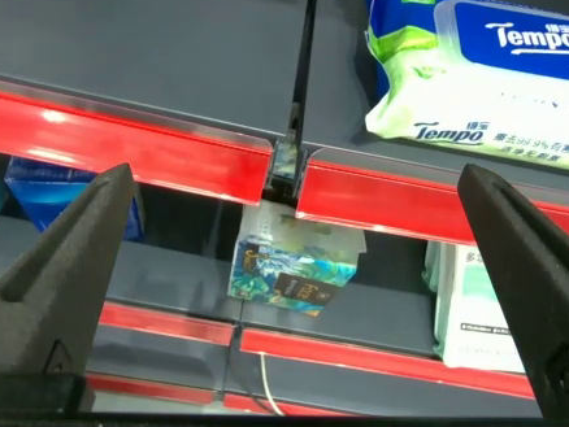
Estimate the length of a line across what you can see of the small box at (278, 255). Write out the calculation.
Actual size ≈ 13.7 cm
Edge pixels: (235, 245), (353, 273)
Size in pixels = sqrt((353 - 235)^2 + (273 - 245)^2) = 121 px
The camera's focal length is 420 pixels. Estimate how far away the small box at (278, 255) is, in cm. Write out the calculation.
Depth = focal length * actual size / size in pixels = 420 * 13.7 / 121 = 47.6 cm
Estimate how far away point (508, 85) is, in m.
0.245
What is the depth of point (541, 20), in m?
0.274
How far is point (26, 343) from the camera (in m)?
0.067
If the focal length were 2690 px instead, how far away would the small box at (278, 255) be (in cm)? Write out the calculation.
Depth = focal length * actual size / size in pixels = 2690 * 13.7 / 121 = 304.6 cm
